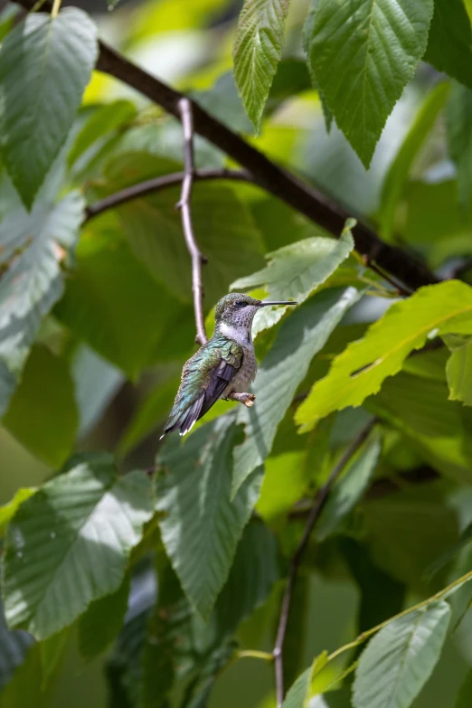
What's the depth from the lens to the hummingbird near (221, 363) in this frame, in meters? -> About 0.495 meters
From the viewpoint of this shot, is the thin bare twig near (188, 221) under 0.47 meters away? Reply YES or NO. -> NO
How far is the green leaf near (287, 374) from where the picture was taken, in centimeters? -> About 62.0 centimeters
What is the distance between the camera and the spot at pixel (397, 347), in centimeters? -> About 57.8 centimeters
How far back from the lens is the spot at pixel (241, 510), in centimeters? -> About 67.9 centimeters
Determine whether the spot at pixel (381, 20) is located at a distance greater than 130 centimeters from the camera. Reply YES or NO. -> NO
